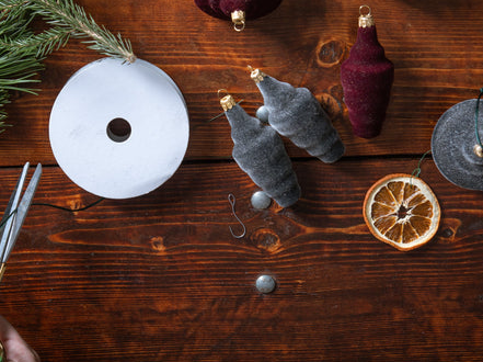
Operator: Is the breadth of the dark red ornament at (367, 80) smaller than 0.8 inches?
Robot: Nope.
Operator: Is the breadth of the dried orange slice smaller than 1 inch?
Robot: Nope.
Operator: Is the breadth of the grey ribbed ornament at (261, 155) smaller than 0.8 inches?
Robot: Nope.
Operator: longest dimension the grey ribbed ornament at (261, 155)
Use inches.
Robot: 3.8 inches.
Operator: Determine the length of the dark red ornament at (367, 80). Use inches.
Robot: 3.8 inches.
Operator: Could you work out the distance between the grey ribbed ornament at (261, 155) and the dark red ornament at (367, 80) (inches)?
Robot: 3.7 inches.
